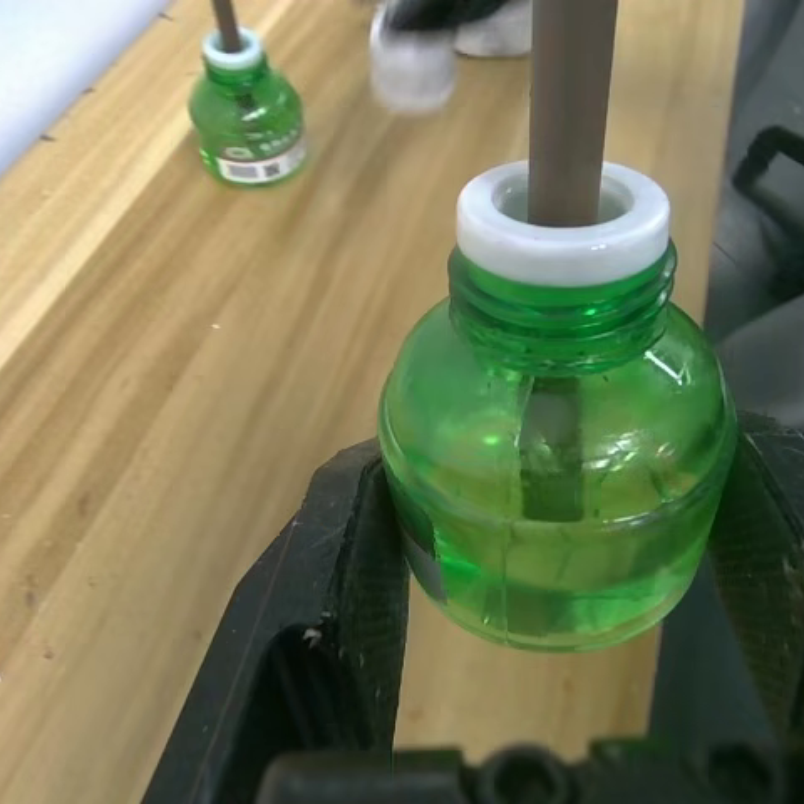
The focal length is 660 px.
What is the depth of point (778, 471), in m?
0.074
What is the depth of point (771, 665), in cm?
7.2
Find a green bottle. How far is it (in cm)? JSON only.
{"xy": [558, 417], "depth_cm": 7.1}
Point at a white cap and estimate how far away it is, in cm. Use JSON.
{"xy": [603, 252], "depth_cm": 6.3}
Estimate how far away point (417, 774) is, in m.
0.054
